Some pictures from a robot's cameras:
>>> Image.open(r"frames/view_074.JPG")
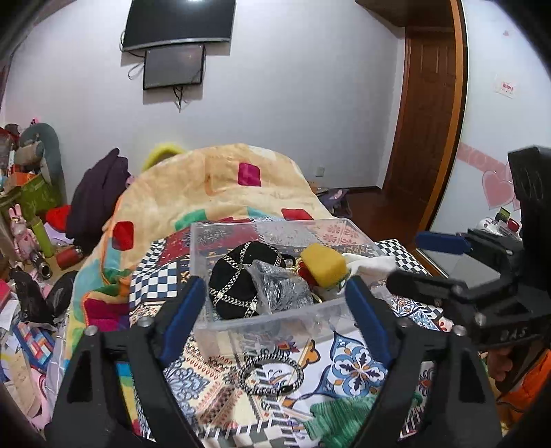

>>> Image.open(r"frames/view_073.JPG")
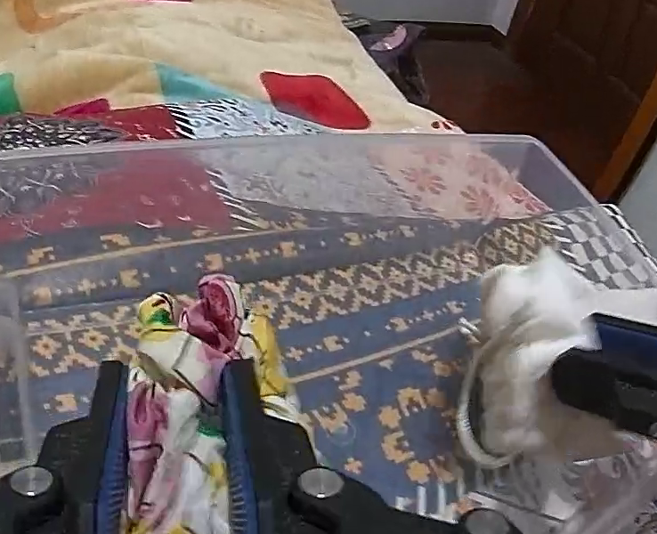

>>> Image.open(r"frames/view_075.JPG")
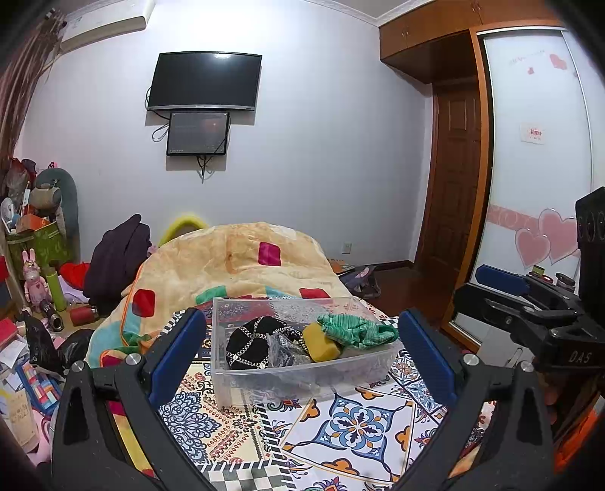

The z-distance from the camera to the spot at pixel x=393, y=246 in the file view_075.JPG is 224.5 cm.
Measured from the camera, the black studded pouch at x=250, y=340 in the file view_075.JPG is 32.3 cm away.
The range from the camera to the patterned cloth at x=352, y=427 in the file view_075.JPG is 21.7 cm.
